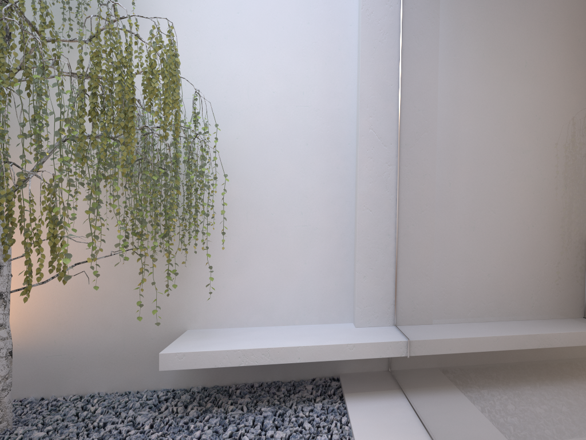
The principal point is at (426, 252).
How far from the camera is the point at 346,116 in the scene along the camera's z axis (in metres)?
3.61

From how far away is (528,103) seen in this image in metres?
1.46

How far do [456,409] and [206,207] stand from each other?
2.37m

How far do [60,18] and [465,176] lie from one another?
305 cm

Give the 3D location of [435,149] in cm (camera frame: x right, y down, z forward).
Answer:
(3, -54, 250)

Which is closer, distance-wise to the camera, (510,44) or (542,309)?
(542,309)

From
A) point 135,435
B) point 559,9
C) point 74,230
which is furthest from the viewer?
point 74,230

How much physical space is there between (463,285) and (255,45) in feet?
8.43

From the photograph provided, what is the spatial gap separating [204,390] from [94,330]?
2.74 ft

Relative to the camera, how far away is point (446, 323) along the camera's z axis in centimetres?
227

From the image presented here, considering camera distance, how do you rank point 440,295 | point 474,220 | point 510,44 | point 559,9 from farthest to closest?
point 440,295 > point 474,220 > point 510,44 > point 559,9

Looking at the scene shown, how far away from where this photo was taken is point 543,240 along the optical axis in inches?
53.2

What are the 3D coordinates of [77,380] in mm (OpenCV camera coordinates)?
(-2357, 861, 3254)

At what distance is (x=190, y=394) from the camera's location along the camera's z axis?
3311 millimetres

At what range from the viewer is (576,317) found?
1184 millimetres

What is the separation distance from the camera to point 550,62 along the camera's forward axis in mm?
1330

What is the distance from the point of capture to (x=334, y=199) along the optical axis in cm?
362

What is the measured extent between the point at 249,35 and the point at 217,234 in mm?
1428

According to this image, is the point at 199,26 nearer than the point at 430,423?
No

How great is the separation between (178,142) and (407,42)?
164 cm

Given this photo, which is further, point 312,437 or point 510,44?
point 312,437

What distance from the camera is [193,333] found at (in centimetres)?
328

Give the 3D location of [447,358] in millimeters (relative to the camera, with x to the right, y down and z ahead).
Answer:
(100, 493, 2245)
